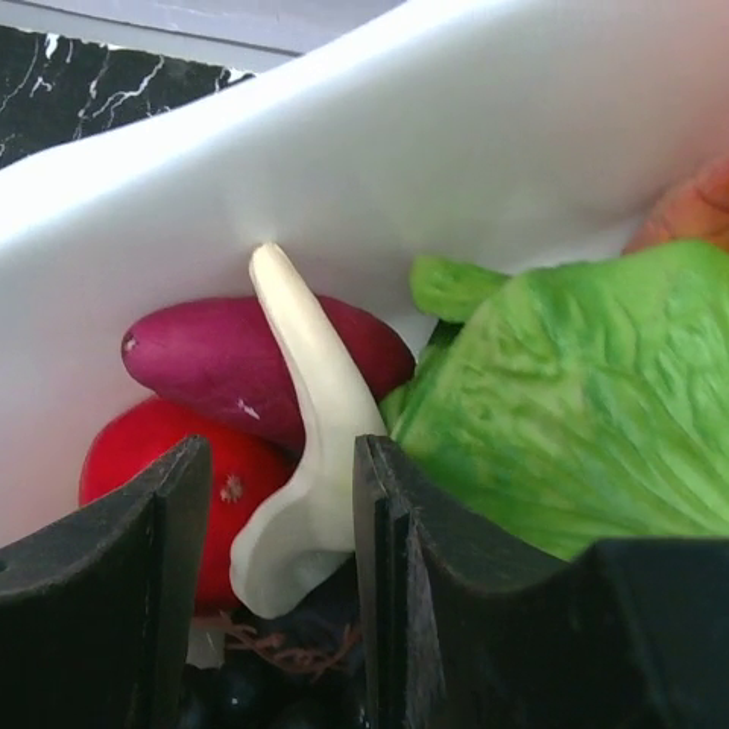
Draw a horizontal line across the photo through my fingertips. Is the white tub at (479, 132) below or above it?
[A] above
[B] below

[A]

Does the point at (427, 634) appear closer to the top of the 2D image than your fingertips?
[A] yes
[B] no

[B]

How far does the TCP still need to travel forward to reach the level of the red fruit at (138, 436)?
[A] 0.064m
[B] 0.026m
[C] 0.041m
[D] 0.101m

[B]

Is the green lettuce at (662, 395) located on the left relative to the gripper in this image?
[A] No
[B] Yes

[A]

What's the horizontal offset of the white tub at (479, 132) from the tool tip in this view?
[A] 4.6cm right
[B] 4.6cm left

[A]

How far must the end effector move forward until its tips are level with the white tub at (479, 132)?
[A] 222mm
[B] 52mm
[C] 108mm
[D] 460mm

[B]

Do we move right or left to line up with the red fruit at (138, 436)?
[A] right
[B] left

[B]

